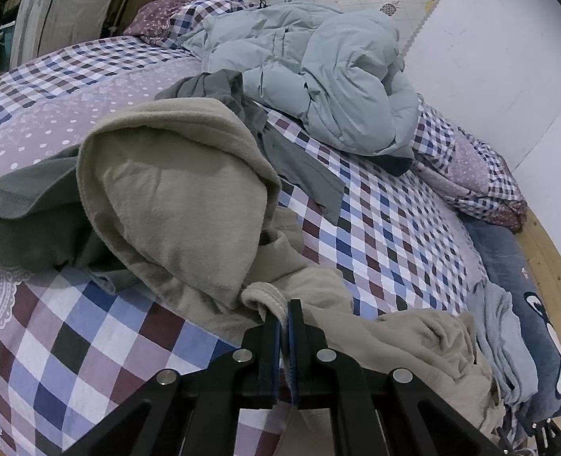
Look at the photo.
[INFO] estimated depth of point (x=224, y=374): 0.063 meters
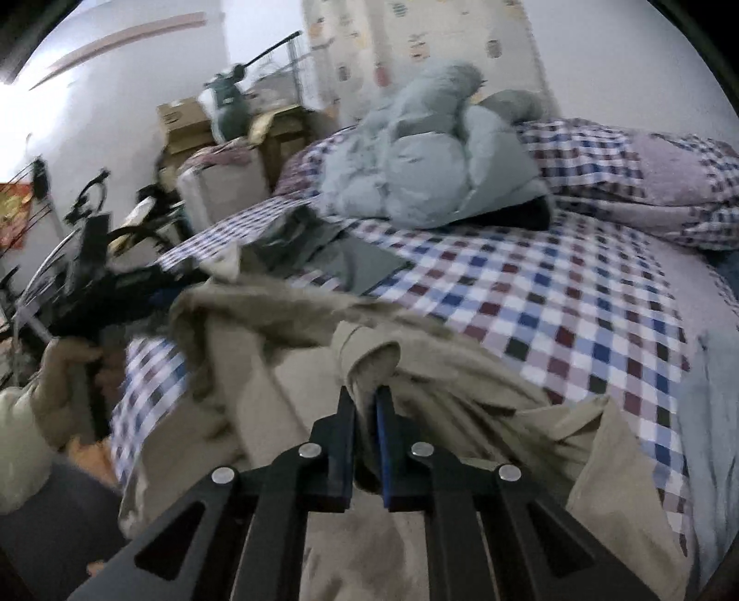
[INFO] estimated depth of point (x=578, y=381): 0.211 meters
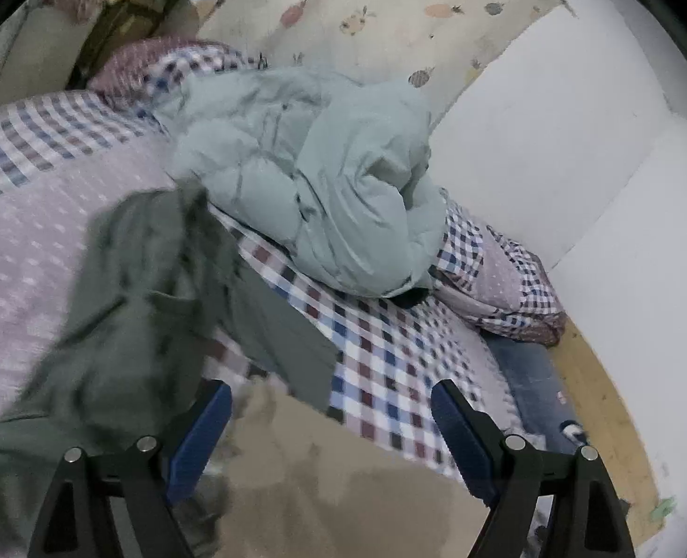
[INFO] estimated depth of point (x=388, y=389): 0.385 meters
